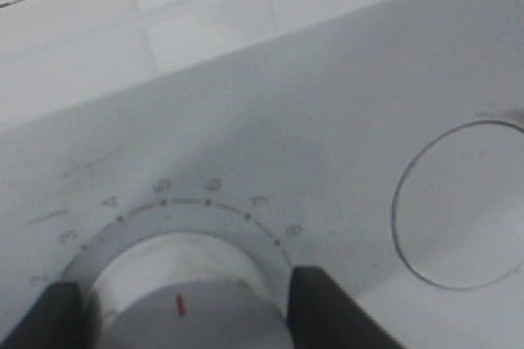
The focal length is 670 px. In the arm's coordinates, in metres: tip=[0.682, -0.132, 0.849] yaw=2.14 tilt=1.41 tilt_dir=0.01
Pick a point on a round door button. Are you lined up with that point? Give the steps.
Round door button: pixel (476, 205)
Going straight down, the gripper lands at: (172, 328)
Offset right in the picture ≈ -0.005 m, ignoring height (the point only appears right of the landing spot because of the viewpoint)
Offset up in the picture ≈ -0.008 m, ignoring height (the point only appears above the landing spot because of the viewpoint)
Picture right, in the arm's axes = (cos(yaw), sin(yaw)) = (cos(2.14), sin(2.14)) = (-0.539, 0.842)
Picture up, in the arm's axes = (-sin(yaw), cos(yaw)) = (-0.842, -0.539)
Move = offset right × picture right + offset up × picture up = -0.005 × (-0.539, 0.842) + (-0.008) × (-0.842, -0.539) = (0.009, 0.000) m
Target = tip + move = (0.682, -0.132) + (0.009, 0.000) = (0.691, -0.132) m
Distance to move = √(0.009² + 0.000²) = 0.009 m
Lined up (within 0.02 m)? 0.009 < 0.02, so yes
